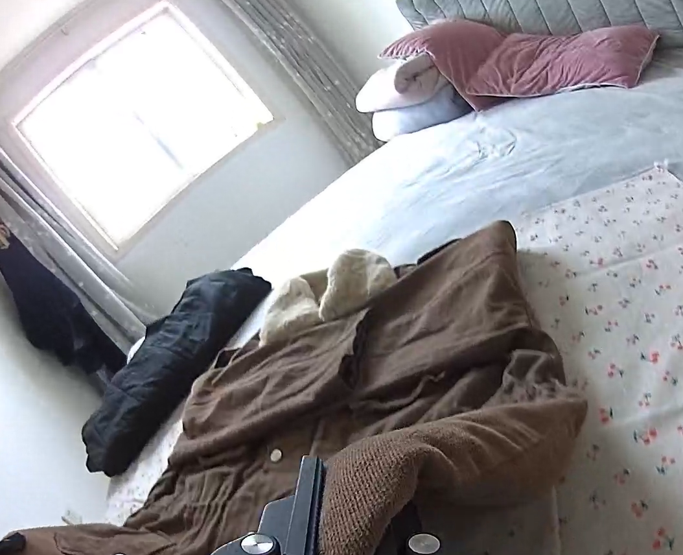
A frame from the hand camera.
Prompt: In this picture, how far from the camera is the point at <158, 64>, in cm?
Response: about 234.4 cm

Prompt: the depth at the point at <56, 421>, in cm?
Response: about 155.9 cm

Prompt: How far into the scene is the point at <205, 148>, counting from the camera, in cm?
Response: about 254.7 cm

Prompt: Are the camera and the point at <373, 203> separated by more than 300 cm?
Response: no

